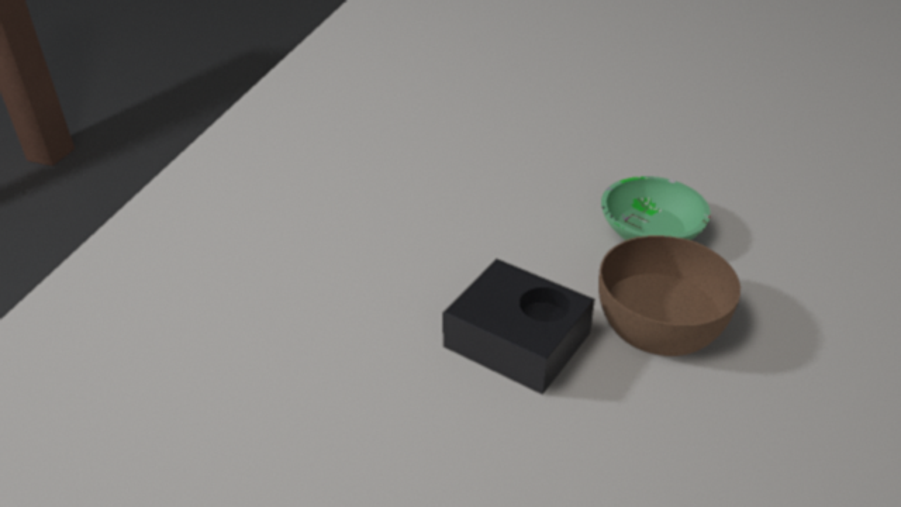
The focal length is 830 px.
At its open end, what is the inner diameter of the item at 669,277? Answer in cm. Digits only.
7.2

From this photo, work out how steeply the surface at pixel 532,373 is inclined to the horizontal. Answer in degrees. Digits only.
90

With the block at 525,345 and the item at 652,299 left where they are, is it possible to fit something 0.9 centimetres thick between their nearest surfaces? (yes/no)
no

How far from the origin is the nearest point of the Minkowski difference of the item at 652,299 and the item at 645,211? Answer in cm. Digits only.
1.3

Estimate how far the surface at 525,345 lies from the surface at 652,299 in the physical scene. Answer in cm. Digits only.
9.7

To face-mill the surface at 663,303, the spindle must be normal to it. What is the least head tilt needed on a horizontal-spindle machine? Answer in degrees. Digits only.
90

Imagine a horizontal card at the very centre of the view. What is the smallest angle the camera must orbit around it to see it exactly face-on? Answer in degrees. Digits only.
51

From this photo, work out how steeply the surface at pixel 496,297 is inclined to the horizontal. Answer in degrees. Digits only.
0

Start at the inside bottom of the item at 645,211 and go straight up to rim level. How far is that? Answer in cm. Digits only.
1.6

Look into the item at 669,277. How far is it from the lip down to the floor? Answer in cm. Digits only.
2.4

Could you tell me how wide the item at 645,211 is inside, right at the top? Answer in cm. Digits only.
6.0

